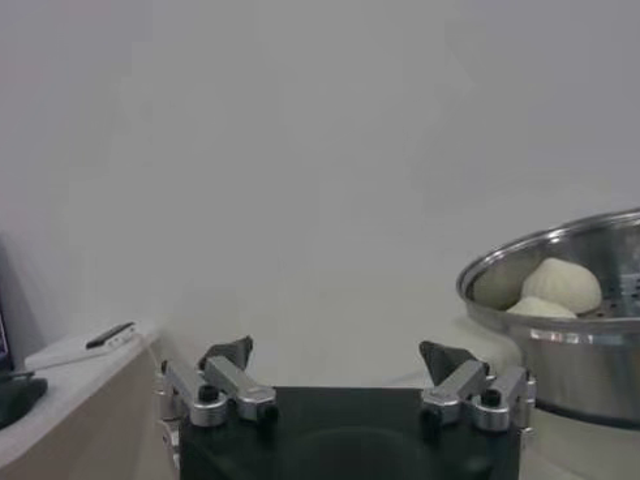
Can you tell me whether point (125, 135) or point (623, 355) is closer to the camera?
point (623, 355)
